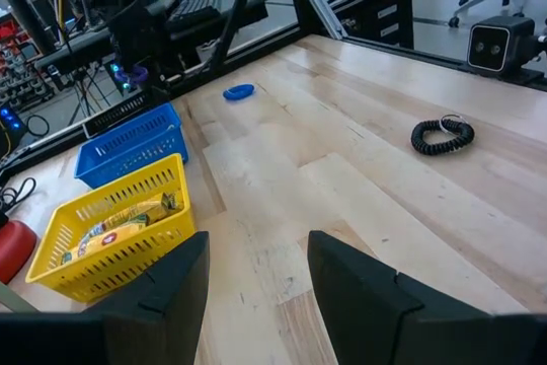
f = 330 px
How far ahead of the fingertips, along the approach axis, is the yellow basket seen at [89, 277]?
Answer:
around 145 mm
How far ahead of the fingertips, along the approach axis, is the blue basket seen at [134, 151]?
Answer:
around 308 mm
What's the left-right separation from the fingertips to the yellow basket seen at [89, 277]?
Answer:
135 mm to the left
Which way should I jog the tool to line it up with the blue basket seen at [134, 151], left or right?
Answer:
left
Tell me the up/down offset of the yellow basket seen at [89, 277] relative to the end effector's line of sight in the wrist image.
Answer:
118 mm down
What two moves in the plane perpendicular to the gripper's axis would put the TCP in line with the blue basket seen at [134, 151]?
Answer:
134 mm to the left, 46 mm down
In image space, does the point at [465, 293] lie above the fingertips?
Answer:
no
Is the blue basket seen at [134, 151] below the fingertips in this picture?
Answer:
no
